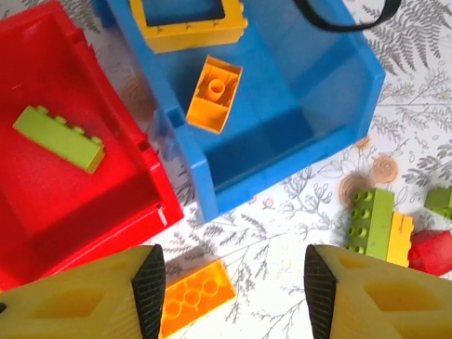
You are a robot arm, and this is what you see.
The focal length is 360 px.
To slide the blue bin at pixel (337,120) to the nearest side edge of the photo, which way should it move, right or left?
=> Right.
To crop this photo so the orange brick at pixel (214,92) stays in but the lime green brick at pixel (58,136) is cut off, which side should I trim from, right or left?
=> Left.
